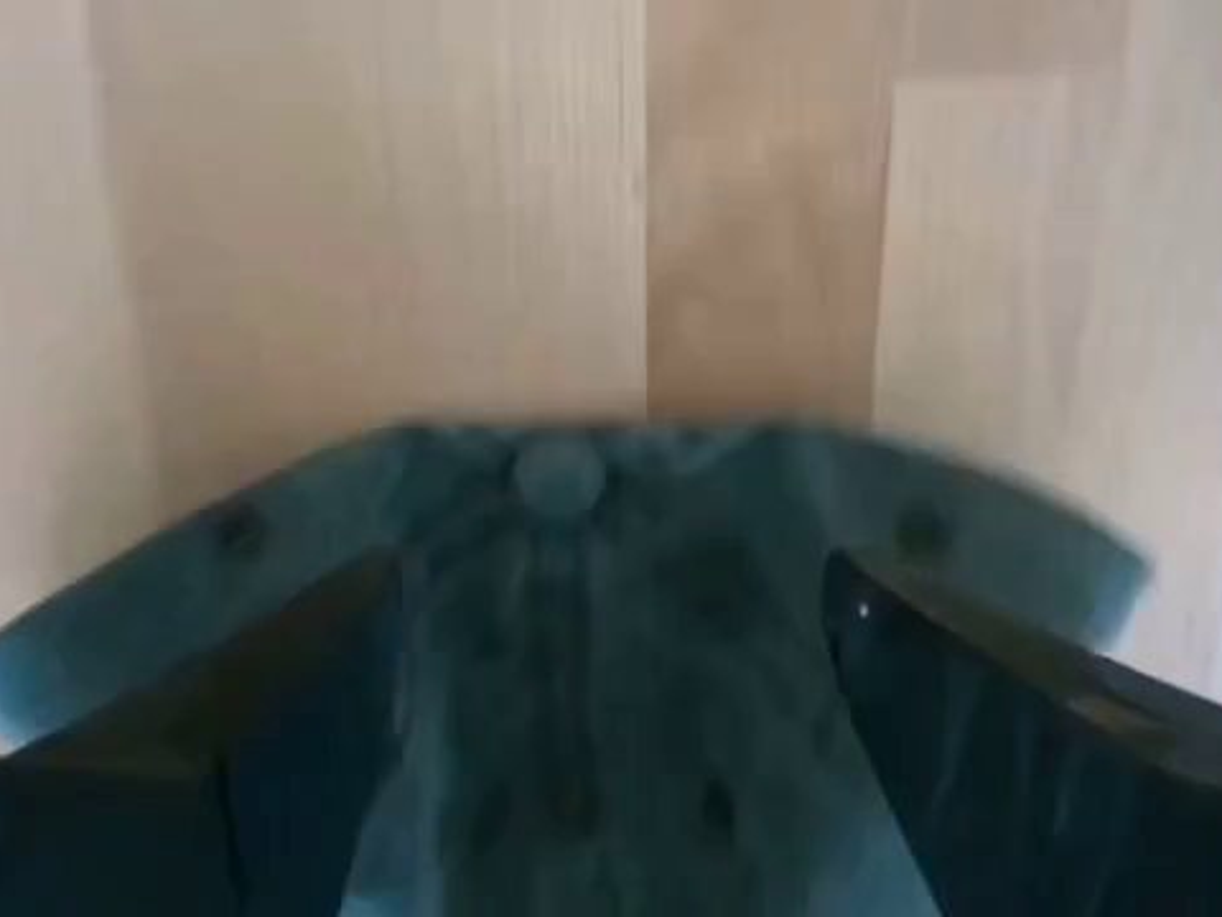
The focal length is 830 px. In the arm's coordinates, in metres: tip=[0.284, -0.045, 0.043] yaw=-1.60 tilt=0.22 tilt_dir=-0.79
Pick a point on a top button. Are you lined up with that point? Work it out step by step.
Top button: at (556, 477)
Where the gripper would land: (560, 537)
Gap right in the image: about 0.000 m
Gap up in the image: about 0.008 m
Image right, in the arm's axes = (cos(yaw), sin(yaw)) = (cos(-1.60), sin(-1.60)) = (-0.029, -1.000)
Image up, in the arm's axes = (-sin(yaw), cos(yaw)) = (1.000, -0.029)
Move = gap right * image right + gap up * image up = 0.000 * (-0.029, -1.000) + 0.008 * (1.000, -0.029) = (0.008, 0.000) m
Target = tip + move = (0.284, -0.045) + (0.008, 0.000) = (0.292, -0.045) m
Distance to move = sqrt(0.008^2 + 0.000^2) = 0.008 m
Lined up (within 0.02 m)? 0.008 < 0.02, so yes
